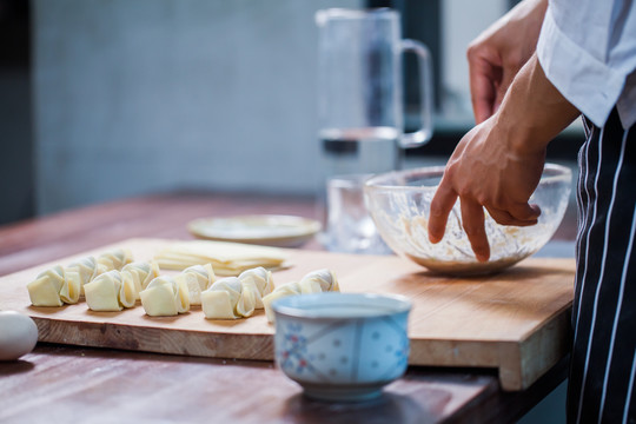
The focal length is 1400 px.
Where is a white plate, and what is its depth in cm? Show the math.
Location: (257, 230)
Endpoints: (187, 227), (319, 230)
Apparent span = √((319 - 187)² + (230 - 227)²) = 132 px
Physical span ≈ 18.4 cm
Distance = focal length · physical span / apparent span = 1400 · 18.4 / 132 = 195.2 cm
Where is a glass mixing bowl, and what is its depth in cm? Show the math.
Location: (456, 251)
Endpoints: (371, 216), (560, 223)
Apparent span = √((560 - 371)² + (223 - 216)²) = 189 px
Physical span ≈ 21.1 cm
Distance = focal length · physical span / apparent span = 1400 · 21.1 / 189 = 156.3 cm
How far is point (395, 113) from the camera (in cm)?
203.2
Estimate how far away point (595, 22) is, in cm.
126.0
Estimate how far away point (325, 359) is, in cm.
116.8
